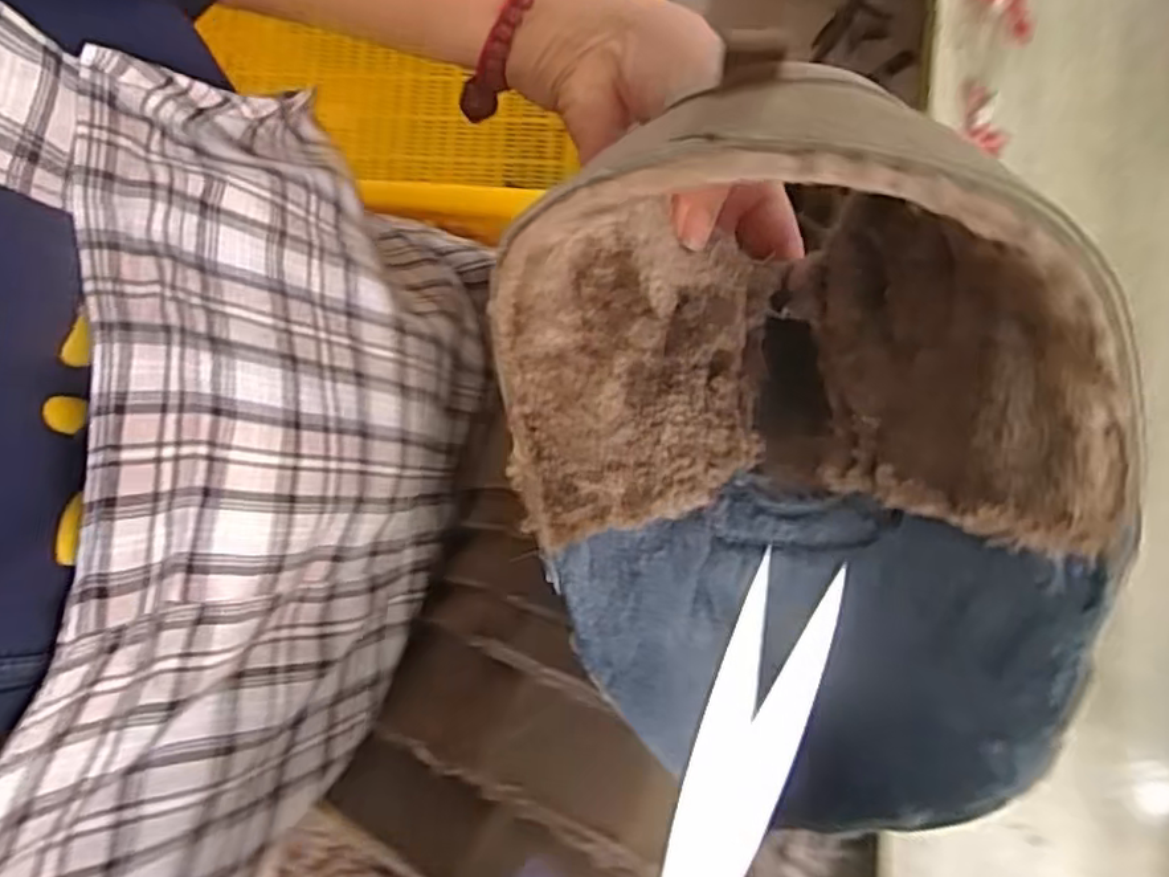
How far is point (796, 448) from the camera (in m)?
0.17
